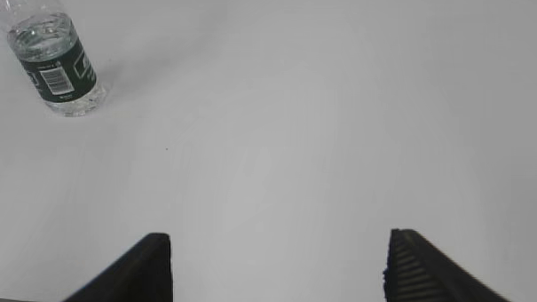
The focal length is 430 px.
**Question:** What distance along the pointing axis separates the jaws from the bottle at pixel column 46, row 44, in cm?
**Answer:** 32.8

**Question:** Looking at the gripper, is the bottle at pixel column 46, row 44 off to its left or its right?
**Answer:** left

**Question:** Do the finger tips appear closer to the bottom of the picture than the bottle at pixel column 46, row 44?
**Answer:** yes

